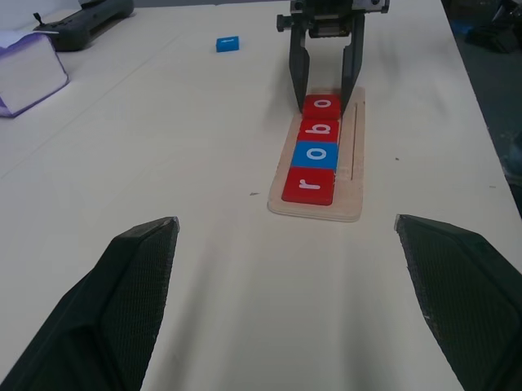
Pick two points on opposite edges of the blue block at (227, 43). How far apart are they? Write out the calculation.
Actual size ≈ 3.5 cm
Edge pixels: (215, 45), (239, 42)
Apparent size = √((239 − 215)² + (45 − 42)²) = 24 px
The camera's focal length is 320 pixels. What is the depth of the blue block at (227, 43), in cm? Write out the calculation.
Depth = focal length × actual size ÷ apparent size = 320 × 3.5 ÷ 24 = 46.7 cm
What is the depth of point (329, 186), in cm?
24.7
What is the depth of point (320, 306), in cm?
18.8
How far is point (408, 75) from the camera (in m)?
0.371
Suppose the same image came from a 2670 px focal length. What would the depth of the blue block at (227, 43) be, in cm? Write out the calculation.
Depth = focal length × actual size ÷ apparent size = 2670 × 3.5 ÷ 24 = 389.4 cm
